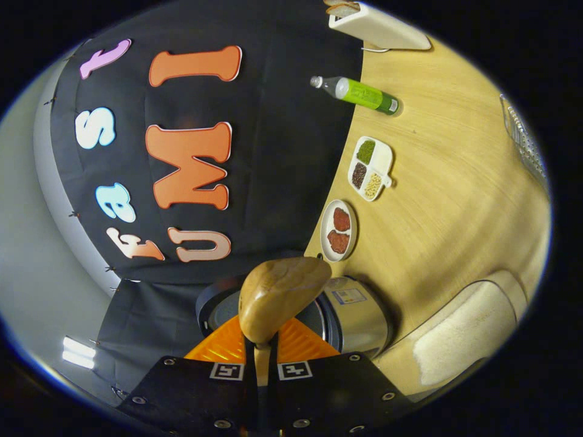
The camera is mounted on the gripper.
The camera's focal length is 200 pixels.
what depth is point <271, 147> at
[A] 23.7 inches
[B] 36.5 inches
A
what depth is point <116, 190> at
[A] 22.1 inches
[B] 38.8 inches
A
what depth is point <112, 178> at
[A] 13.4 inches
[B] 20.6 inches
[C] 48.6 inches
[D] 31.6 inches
B
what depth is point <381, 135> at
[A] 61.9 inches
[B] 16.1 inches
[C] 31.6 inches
B
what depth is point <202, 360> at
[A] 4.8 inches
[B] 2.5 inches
B
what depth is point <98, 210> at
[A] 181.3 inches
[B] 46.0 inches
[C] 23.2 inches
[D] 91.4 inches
C
